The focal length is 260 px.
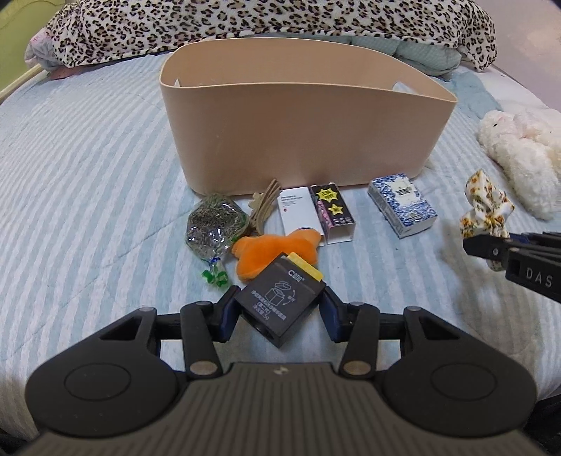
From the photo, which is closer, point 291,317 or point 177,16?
point 291,317

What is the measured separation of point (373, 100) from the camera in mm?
176

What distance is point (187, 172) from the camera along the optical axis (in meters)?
0.220

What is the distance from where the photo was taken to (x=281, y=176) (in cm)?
22.9

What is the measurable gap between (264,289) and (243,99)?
121 millimetres

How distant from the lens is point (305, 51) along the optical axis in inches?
12.02

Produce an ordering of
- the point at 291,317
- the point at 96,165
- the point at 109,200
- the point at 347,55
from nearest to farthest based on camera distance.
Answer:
the point at 291,317, the point at 109,200, the point at 96,165, the point at 347,55

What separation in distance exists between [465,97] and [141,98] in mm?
790

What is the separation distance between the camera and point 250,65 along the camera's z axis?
1.001 ft

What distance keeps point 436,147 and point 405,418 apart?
402 mm

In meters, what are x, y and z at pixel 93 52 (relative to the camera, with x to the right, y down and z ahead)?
(-0.540, -0.505, 0.472)

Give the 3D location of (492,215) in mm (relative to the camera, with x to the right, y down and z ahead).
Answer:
(163, -10, 154)

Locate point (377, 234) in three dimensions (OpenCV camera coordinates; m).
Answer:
(0.088, 0.005, 0.230)

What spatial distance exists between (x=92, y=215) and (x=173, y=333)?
202 mm

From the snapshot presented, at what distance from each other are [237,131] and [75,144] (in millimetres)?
295

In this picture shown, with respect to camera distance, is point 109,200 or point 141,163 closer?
point 109,200

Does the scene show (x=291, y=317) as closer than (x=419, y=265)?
Yes

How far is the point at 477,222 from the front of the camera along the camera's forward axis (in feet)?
0.534

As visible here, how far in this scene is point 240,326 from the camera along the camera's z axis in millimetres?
171

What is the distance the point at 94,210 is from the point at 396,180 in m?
0.312

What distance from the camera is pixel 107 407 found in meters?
0.038

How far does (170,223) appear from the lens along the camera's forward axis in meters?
0.221

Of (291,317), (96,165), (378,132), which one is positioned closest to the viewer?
(291,317)
